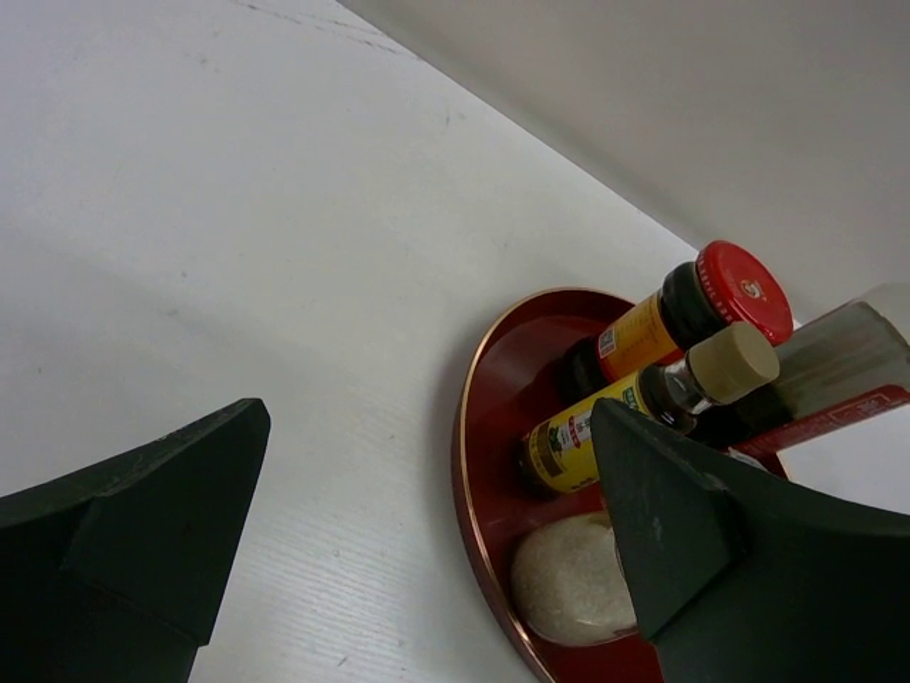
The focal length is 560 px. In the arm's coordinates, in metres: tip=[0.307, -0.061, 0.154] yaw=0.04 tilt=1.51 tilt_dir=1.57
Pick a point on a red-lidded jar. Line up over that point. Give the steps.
Red-lidded jar: pixel (725, 288)
Going straight down, the gripper lands at: (276, 544)
Gap right in the image ≈ 0.170 m
Gap up in the image ≈ 0.116 m
Image right, in the arm's axes = (cos(yaw), sin(yaw)) = (cos(0.04), sin(0.04)) = (0.999, 0.040)
Image up, in the arm's axes = (-sin(yaw), cos(yaw)) = (-0.040, 0.999)
Move = gap right × image right + gap up × image up = 0.170 × (0.999, 0.040) + 0.116 × (-0.040, 0.999) = (0.165, 0.123) m
New position = tip + move = (0.307, -0.061) + (0.165, 0.123) = (0.472, 0.062) m
Length of the move = √(0.165² + 0.123²) = 0.206 m
Lined up already (within 0.02 m)? 0.206 ≥ 0.02, so no
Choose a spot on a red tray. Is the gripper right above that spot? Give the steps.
Red tray: pixel (509, 397)
Going straight down, the gripper lands at: (276, 544)
Gap right in the image ≈ 0.129 m
Gap up in the image ≈ 0.109 m
Image right, in the arm's axes = (cos(yaw), sin(yaw)) = (cos(0.04), sin(0.04)) = (0.999, 0.040)
Image up, in the arm's axes = (-sin(yaw), cos(yaw)) = (-0.040, 0.999)
Move = gap right × image right + gap up × image up = 0.129 × (0.999, 0.040) + 0.109 × (-0.040, 0.999) = (0.125, 0.114) m
New position = tip + move = (0.307, -0.061) + (0.125, 0.114) = (0.432, 0.053) m
Length of the move = √(0.125² + 0.114²) = 0.169 m
Lined up (within 0.02 m)? 0.169 ≥ 0.02, so no
